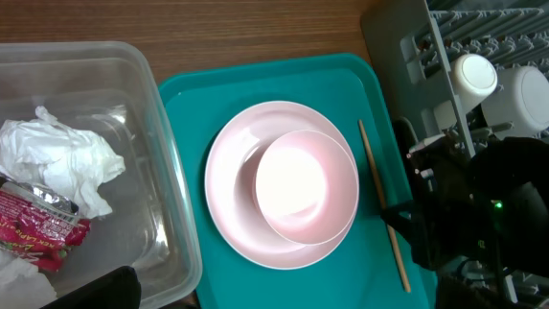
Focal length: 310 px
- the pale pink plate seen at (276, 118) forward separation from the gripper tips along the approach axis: 28.1 cm
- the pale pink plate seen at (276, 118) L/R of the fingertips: Left
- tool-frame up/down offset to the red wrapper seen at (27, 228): 6.5 cm down
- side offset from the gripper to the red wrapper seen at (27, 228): 19.4 cm left
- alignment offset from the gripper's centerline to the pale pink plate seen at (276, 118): 1.5 cm left; 2.9 cm down
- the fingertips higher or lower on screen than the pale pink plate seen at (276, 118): Lower
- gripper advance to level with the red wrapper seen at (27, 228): 11.6 cm
